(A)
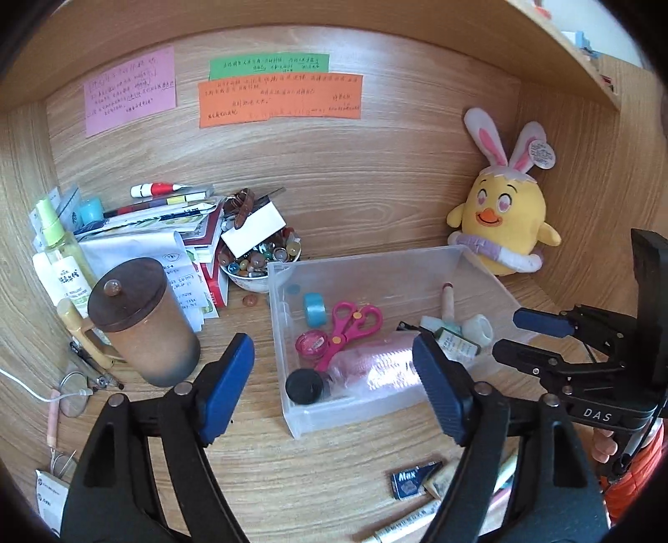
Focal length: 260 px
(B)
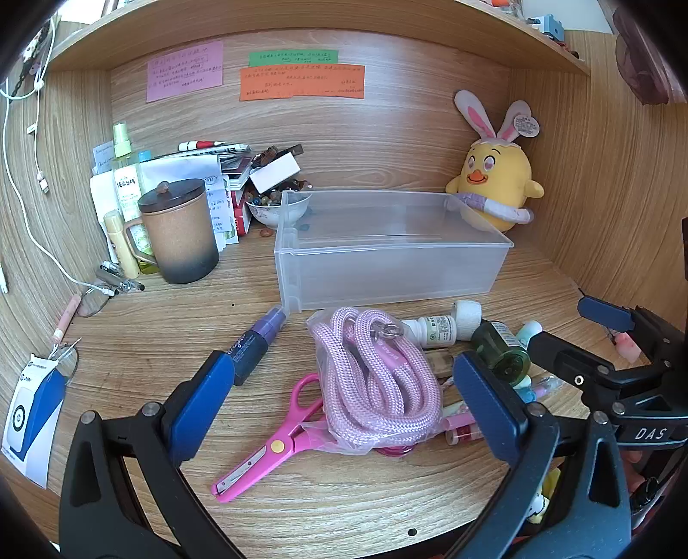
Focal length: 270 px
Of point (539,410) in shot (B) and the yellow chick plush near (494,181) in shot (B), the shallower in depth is point (539,410) in shot (B).
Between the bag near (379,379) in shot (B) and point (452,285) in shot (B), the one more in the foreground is the bag near (379,379) in shot (B).
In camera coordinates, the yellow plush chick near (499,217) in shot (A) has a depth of 32.0 cm.
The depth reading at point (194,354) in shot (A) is 23.7 cm.
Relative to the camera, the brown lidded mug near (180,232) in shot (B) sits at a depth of 25.5 cm.
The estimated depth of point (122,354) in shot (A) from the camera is 16.8 cm.
